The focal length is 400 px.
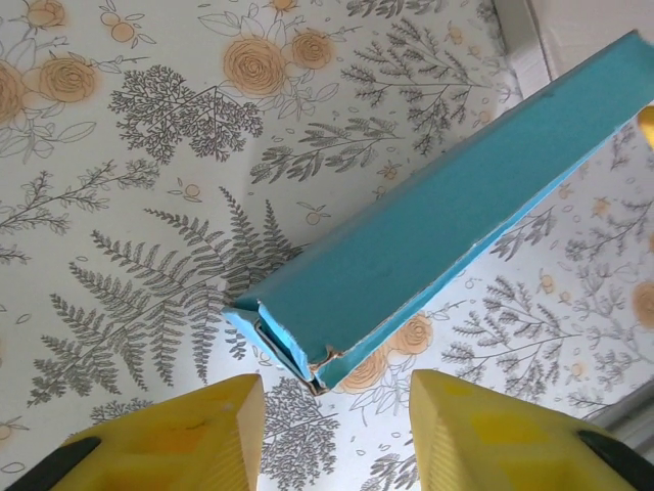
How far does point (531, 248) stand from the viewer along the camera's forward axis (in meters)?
0.299

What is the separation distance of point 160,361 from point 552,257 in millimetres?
282

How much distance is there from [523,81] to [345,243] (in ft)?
0.914

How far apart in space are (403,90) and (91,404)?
273mm

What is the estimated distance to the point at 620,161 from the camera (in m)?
0.340

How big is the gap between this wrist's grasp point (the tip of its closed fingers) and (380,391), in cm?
16.7

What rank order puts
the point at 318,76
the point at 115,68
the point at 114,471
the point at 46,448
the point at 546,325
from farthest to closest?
the point at 546,325
the point at 318,76
the point at 115,68
the point at 46,448
the point at 114,471

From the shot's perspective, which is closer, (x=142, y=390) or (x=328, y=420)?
(x=142, y=390)

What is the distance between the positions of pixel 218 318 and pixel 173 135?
0.110 metres

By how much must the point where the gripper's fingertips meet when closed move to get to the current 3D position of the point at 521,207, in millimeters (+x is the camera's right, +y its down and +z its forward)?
(59, -47, 33)

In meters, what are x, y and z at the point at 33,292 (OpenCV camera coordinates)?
(-0.152, 0.023, 0.201)

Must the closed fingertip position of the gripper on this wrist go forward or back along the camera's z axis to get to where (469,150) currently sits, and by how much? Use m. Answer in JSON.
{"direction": "forward", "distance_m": 0.038}

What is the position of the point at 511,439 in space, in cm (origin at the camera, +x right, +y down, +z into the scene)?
(3.3, 3.6, 7.3)

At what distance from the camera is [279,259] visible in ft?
0.791

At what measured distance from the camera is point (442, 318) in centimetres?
26.8

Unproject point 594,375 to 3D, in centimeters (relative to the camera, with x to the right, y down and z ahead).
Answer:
(20.1, 9.9, 30.0)

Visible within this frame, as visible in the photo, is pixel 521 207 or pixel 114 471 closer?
pixel 114 471

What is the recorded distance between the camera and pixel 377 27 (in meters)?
0.285

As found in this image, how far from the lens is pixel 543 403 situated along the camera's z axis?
0.283 meters

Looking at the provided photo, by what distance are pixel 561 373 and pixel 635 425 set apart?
8.0 cm

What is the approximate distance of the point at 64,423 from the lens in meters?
0.197

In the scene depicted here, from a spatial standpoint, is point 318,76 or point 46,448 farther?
point 318,76

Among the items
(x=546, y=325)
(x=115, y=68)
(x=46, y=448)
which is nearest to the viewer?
(x=46, y=448)

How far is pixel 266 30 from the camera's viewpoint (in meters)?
0.259

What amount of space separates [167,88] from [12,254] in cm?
12.2

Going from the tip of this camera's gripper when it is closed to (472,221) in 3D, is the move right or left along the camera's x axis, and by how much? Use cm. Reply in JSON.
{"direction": "right", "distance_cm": 4.2}

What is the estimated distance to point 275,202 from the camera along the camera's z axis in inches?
9.65
